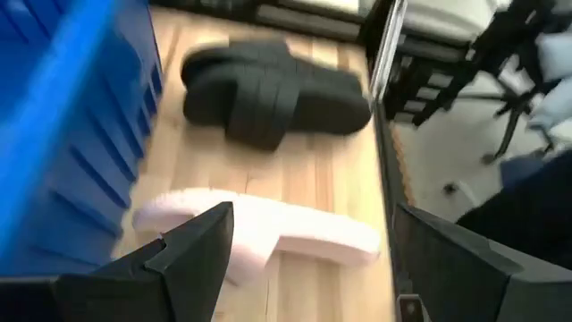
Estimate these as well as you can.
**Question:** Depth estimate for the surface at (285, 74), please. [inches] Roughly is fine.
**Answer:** 13 inches

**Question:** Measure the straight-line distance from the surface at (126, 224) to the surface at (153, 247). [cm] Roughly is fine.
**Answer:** 28 centimetres

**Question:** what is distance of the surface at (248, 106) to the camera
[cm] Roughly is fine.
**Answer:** 31 centimetres

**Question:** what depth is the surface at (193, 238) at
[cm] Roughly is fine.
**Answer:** 7 centimetres

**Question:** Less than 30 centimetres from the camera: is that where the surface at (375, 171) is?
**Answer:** No

